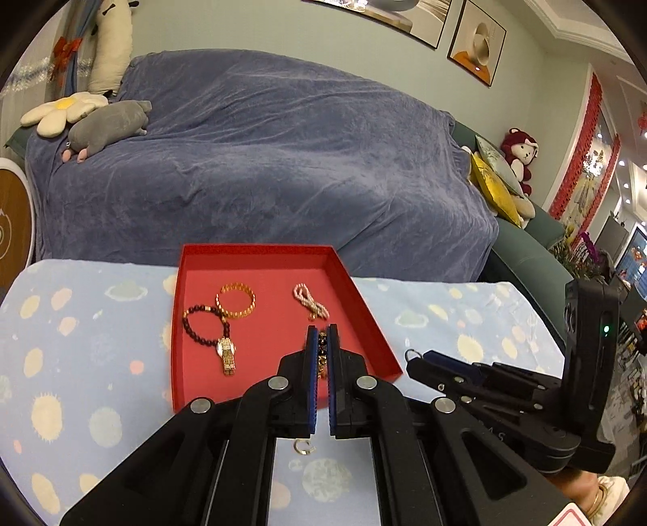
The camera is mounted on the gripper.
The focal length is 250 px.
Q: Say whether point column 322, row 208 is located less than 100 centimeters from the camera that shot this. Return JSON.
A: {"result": true}
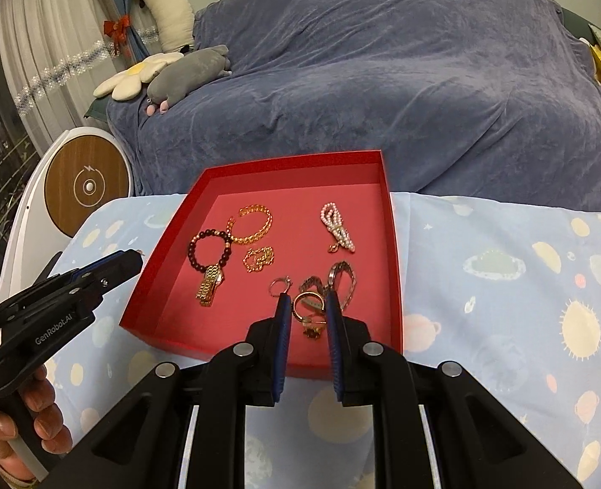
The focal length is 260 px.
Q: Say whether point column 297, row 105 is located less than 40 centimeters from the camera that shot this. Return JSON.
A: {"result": false}
